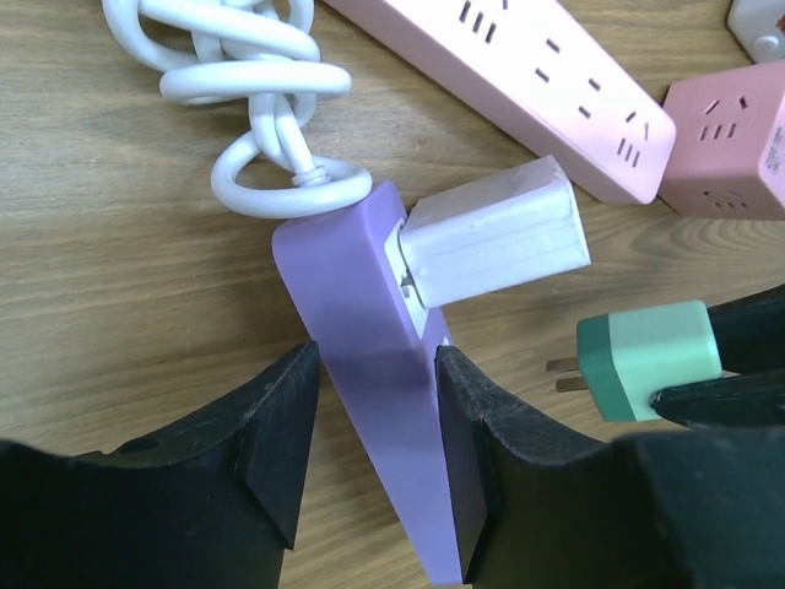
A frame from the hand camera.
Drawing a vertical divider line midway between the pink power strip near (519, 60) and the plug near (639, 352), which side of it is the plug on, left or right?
right

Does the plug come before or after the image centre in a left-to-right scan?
after

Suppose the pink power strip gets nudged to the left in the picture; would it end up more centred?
yes

